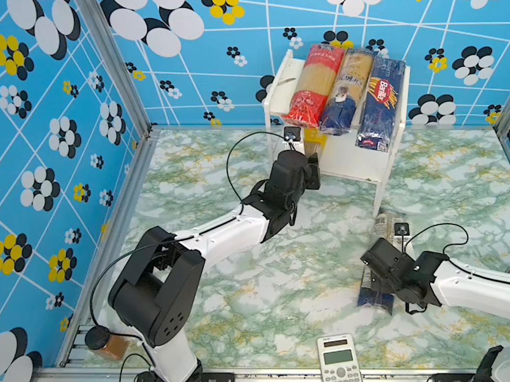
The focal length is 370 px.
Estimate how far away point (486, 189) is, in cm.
106.8
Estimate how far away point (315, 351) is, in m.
0.803
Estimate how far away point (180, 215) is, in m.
1.023
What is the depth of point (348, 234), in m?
0.984
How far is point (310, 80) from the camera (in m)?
0.816
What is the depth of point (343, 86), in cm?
79.9
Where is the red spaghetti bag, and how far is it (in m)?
(307, 105), 0.743 m
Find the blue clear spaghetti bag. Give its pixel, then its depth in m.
(340, 113), 0.736 m
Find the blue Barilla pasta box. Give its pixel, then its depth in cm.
(378, 120), 71.9 cm
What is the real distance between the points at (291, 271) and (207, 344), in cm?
24.7
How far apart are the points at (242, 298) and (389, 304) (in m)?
0.344
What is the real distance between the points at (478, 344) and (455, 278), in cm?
35.3
